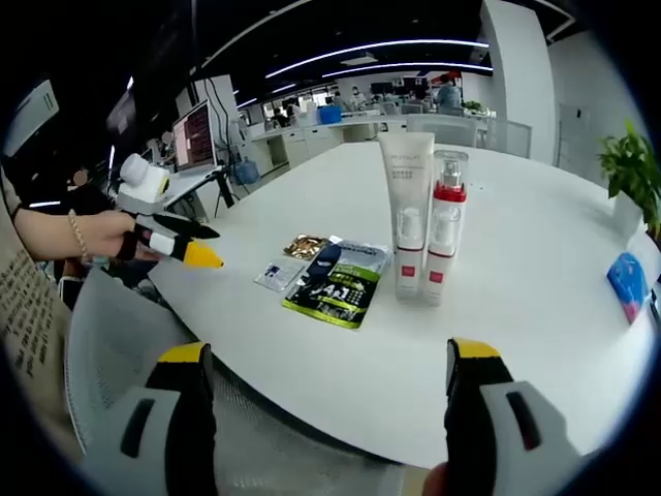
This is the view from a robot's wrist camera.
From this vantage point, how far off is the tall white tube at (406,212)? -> 195 millimeters
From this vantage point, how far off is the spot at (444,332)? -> 207 millimeters
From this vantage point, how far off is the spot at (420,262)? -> 213 millimeters
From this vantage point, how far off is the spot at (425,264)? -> 219 millimeters
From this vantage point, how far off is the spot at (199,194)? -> 1756 millimeters
